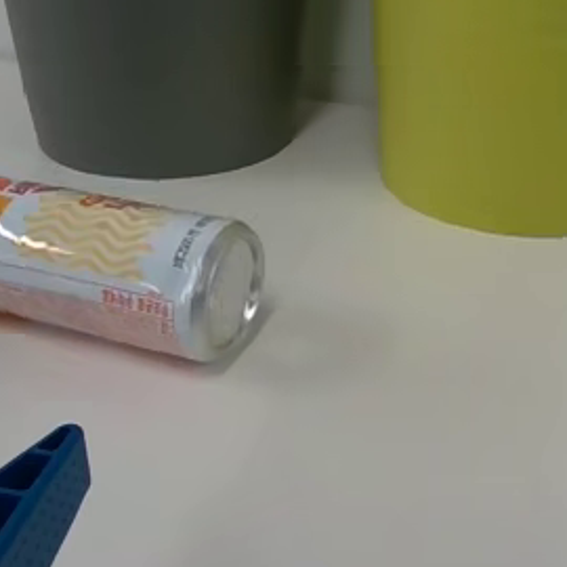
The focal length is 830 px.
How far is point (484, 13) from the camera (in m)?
0.369
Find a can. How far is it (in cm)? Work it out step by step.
Position in the image: (127, 271)
Endpoints: (64, 326), (90, 194)
Size in pixels = sqrt((90 - 64)^2 + (326 - 194)^2) = 135 px
Physical size: about 4.9 cm
Depth = focal length * physical size / size in pixels = 830 * 4.9 / 135 = 30.1 cm
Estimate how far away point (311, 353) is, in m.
0.317
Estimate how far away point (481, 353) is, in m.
0.323
